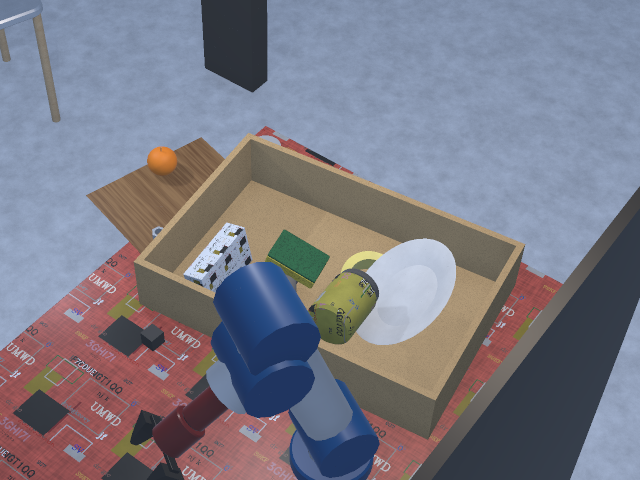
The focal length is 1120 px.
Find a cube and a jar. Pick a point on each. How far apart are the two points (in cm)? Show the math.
Cube: at (152, 337), depth ≈ 201.7 cm
Jar: at (344, 305), depth ≈ 191.2 cm
Offset across the image ≈ 35.0 cm
Depth offset = 201.7 − 191.2 = 10.5 cm
Distance = √(offset across the image² + depth offset²) = √(35.0² + 10.5²) = 36.5 cm
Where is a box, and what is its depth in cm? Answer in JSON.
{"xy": [220, 257], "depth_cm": 206.7}
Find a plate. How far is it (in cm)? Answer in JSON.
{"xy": [409, 290], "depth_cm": 199.4}
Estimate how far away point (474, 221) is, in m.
3.471
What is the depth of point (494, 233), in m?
2.092
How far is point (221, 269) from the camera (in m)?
2.080
